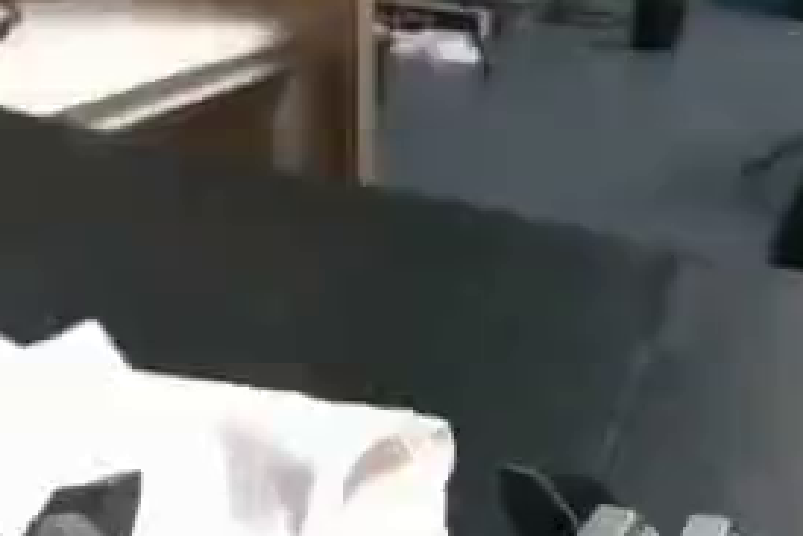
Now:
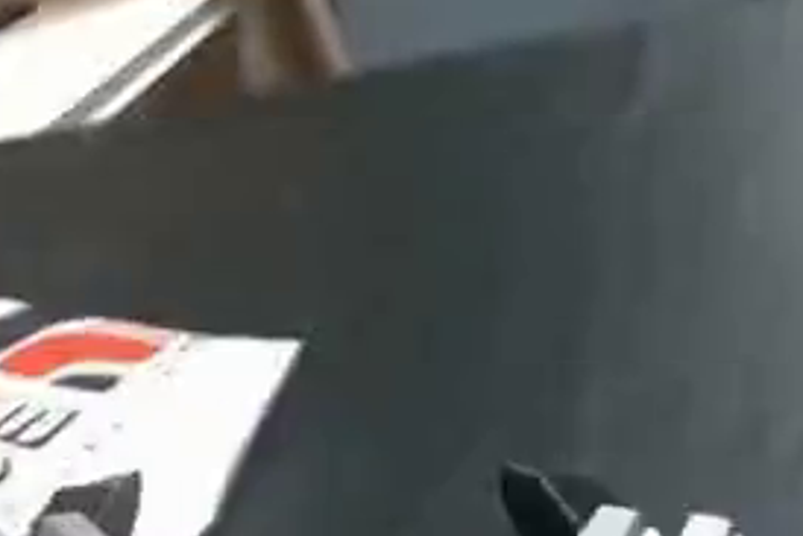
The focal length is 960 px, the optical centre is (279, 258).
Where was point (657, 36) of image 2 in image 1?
[694, 271]
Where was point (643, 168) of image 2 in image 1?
[640, 412]
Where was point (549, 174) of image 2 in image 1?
[540, 378]
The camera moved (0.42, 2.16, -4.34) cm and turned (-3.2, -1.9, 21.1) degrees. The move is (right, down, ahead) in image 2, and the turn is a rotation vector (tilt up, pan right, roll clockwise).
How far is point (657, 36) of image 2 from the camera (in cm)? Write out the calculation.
Same point in image 1: (694, 271)
Lens distortion: small
Corrected for the turn = (694, 271) rotated by (3.2, 1.9, -21.1) degrees = (700, 59)
Parallax in x = 700 - 657 = 43 px
Pixels from centre = 700 - 279 = 421 px
Depth = (focal length * move right - pixels from centre * move ahead) / parallax = (960 * 0.42 - 421 * (-4.34)) / 43 = (403.2 - (-1827.14)) / 43 = 2230.34 / 43 = 51.9 cm
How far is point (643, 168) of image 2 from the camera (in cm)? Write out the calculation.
Same point in image 1: (640, 412)
Lens distortion: small
Corrected for the turn = (640, 412) rotated by (3.2, 1.9, -21.1) degrees = (697, 213)
Parallax in x = 697 - 643 = 54 px
Pixels from centre = 697 - 279 = 418 px
Depth = (focal length * move right - pixels from centre * move ahead) / parallax = (960 * 0.42 - 418 * (-4.34)) / 54 = (403.2 - (-1814.12)) / 54 = 2217.32 / 54 = 41.1 cm
